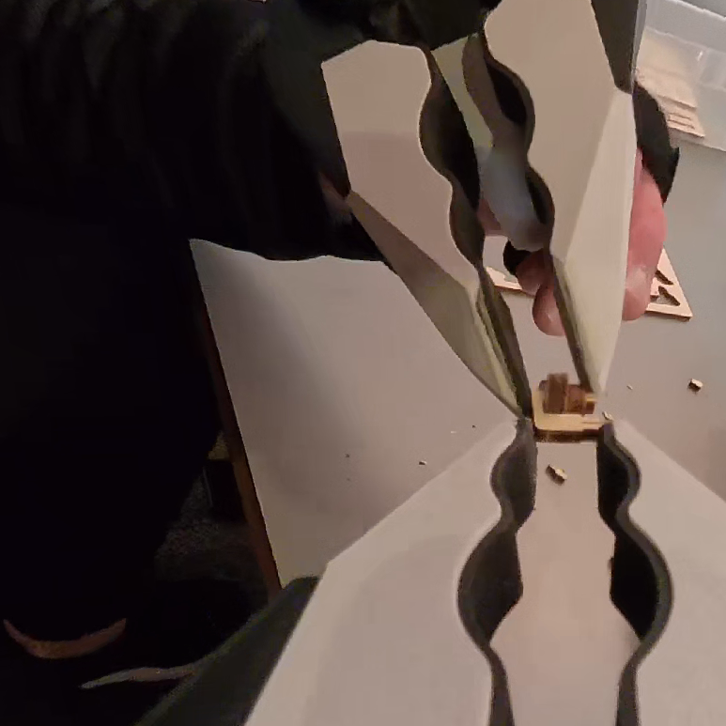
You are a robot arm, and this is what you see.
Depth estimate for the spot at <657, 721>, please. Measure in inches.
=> 2.6 in.
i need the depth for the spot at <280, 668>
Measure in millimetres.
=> 82 mm.
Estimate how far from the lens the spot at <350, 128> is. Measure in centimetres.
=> 19.1 cm.
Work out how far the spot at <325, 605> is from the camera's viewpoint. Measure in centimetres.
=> 8.9 cm.
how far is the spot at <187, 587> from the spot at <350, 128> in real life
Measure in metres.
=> 0.872 m.
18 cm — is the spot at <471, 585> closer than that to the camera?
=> Yep.
